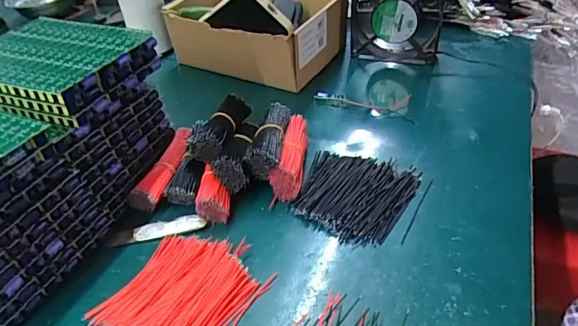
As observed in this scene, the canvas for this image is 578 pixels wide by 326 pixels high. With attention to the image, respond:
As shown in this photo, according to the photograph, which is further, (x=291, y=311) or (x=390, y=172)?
(x=390, y=172)

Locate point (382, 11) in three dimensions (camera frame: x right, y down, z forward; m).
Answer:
(0.124, -0.201, 0.585)

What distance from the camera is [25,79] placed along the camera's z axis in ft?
1.15

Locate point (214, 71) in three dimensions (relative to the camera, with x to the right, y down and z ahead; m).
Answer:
(-0.109, -0.134, 0.641)

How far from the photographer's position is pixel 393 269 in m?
0.35

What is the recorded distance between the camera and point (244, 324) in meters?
0.33

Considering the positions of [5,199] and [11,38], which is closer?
[5,199]

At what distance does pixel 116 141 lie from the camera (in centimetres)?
41.0

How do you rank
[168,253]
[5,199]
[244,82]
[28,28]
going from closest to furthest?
[5,199]
[168,253]
[28,28]
[244,82]

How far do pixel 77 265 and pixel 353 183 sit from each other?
258 mm

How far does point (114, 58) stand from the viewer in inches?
14.77

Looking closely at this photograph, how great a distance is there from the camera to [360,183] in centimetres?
42.3

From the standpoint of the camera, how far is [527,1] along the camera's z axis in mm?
672

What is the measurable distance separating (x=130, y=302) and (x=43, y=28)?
28.4cm

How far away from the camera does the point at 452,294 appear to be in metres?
0.33

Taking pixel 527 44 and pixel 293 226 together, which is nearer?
pixel 293 226

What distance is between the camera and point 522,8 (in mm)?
673

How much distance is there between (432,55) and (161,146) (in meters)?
0.38

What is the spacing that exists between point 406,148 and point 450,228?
0.382 ft

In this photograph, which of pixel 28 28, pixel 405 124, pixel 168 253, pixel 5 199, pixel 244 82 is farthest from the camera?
pixel 244 82

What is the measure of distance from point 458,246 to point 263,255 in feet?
0.54

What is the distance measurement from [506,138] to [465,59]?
0.18m

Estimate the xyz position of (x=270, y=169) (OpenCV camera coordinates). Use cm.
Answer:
(-1.8, 0.6, 42.0)
